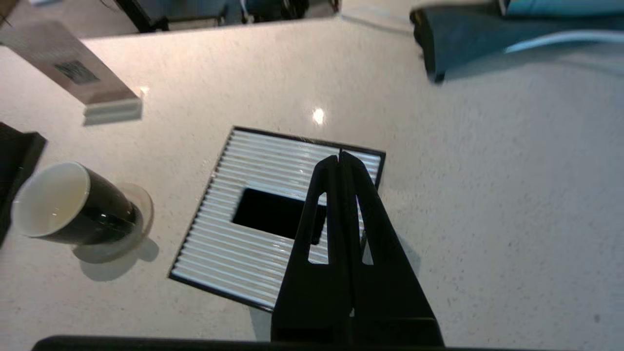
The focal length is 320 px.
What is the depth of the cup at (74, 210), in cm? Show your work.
Physical size ≈ 8.8 cm
Edge pixels: (69, 243), (82, 165)
Size in pixels = sqrt((82 - 69)^2 + (243 - 165)^2) = 79 px
Distance from the camera = focal length * physical size / size in pixels = 320 * 8.8 / 79 = 35.6 cm
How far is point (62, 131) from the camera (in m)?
0.517
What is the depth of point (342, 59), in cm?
47.9
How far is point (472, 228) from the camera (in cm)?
35.0
